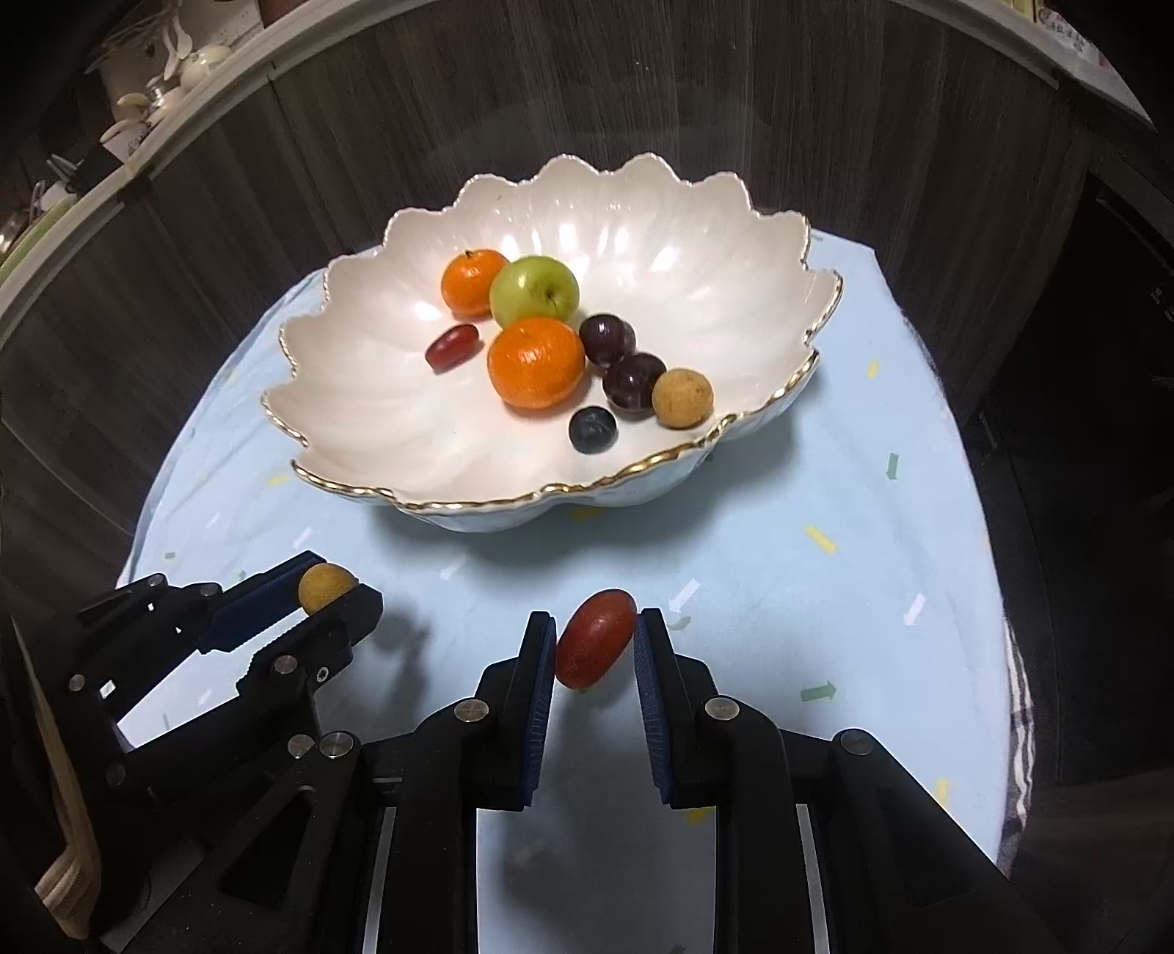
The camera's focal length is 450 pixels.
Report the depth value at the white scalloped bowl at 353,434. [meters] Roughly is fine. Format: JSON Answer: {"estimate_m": 0.20}
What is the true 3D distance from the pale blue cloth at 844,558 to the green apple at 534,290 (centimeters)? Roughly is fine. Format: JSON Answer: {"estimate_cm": 19}
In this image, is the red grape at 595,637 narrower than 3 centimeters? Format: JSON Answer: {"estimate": true}
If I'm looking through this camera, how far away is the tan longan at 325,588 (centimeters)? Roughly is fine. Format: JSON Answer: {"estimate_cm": 13}
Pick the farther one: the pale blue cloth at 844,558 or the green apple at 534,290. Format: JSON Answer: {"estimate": "green apple"}
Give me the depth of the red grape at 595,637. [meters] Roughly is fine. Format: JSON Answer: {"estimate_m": 0.12}
